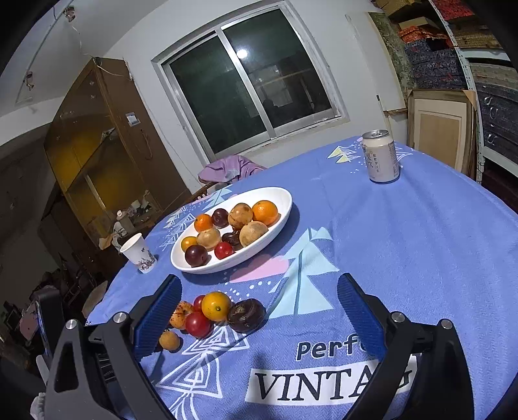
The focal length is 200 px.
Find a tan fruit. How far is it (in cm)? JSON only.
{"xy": [252, 231], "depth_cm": 28.8}
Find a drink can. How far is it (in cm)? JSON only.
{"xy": [378, 148], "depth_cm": 28.4}
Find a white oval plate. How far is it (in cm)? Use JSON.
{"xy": [279, 196], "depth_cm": 40.0}
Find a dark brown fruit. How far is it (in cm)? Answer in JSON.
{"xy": [247, 314], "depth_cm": 19.0}
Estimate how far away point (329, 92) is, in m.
1.205
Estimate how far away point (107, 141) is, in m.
1.100
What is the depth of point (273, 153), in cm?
142.9
